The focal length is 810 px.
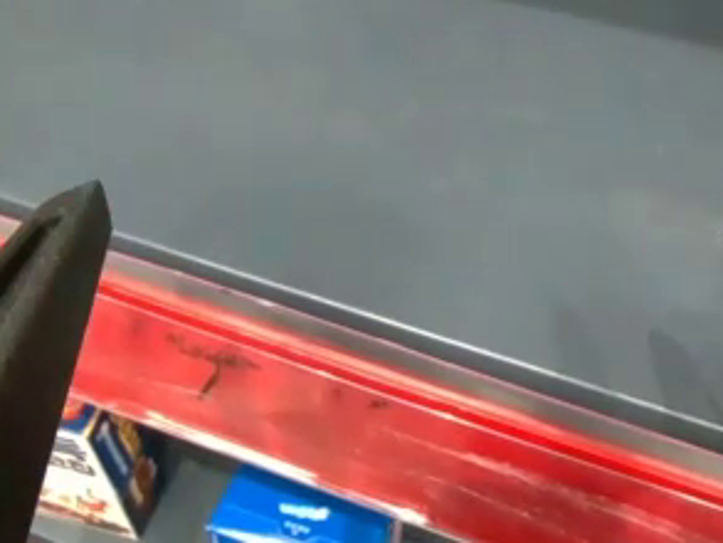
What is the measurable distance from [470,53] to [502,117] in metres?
0.031

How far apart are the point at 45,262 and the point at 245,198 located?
0.133 meters

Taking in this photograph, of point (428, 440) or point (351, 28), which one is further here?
point (351, 28)

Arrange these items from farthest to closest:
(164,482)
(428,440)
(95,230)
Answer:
(164,482) → (428,440) → (95,230)

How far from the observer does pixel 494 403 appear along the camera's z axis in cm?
20.4

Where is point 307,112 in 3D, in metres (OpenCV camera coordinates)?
(-0.018, -0.051, 0.253)

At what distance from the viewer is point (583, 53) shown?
0.277 m

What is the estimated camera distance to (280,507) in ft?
1.623

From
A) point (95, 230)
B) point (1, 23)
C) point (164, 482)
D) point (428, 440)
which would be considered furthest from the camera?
point (164, 482)

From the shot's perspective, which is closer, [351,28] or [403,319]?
[403,319]

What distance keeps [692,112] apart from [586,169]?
0.049 m

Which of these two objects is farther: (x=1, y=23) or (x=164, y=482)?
(x=164, y=482)

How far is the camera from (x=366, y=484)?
22.5 centimetres

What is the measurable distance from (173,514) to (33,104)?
0.412 m

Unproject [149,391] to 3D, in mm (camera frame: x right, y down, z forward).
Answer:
(-62, 35, 233)

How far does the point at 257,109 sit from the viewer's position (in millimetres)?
252

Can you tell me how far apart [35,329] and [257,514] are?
1.390ft

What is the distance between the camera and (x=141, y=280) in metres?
0.212

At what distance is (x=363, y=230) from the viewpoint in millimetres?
228

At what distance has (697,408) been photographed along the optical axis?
20.3cm

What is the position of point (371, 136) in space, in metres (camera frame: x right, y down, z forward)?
(0.003, -0.042, 0.249)

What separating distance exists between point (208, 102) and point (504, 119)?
95mm

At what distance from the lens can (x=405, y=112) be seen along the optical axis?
0.256 m
